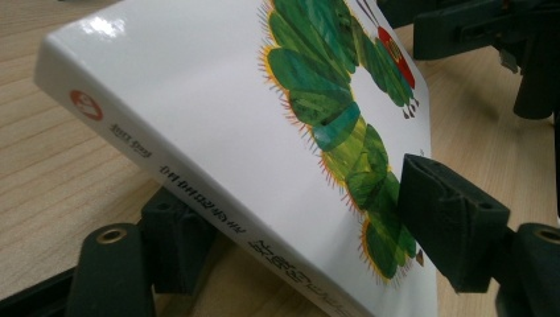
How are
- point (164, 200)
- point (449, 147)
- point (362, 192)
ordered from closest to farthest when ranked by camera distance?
point (164, 200) → point (362, 192) → point (449, 147)

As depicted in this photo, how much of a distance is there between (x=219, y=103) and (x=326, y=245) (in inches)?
1.66

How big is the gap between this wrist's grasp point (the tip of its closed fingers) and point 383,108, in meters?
0.046

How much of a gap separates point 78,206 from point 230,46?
0.229 feet

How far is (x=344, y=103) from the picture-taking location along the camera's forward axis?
97mm

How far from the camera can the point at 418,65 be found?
0.799 ft

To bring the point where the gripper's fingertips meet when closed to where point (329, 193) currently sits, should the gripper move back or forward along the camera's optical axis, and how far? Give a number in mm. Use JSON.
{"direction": "back", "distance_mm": 36}

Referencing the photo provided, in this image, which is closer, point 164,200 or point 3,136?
point 164,200

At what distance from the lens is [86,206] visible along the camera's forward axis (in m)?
0.091

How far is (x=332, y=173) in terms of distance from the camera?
8.2 centimetres

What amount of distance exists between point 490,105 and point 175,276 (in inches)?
11.86

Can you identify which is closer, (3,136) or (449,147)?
(3,136)

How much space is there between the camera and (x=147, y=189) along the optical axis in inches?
3.99

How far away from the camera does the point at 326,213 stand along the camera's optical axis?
0.245ft

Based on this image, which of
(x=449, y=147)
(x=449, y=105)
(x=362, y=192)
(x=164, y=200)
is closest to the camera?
(x=164, y=200)

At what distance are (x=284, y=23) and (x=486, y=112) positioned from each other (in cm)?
23.9

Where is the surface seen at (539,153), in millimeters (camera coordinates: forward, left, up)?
(241, -219, 4)

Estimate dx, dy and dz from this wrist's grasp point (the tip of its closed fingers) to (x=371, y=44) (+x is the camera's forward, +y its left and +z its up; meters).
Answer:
(0.032, -0.037, 0.066)

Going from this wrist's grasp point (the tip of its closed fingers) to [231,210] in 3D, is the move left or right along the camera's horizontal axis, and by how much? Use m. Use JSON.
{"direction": "left", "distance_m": 0.020}

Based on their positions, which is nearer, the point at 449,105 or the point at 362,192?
the point at 362,192

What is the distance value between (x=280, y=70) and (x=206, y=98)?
2.7 cm

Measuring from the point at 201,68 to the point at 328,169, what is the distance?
0.043 m

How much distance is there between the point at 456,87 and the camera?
0.829 ft

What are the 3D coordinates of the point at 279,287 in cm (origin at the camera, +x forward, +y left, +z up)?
(10.1, 0.0, -4.5)

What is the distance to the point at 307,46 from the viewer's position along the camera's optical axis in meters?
0.092

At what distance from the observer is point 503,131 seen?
9.45 inches

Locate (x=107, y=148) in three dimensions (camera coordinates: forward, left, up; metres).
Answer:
(0.104, 0.063, 0.004)
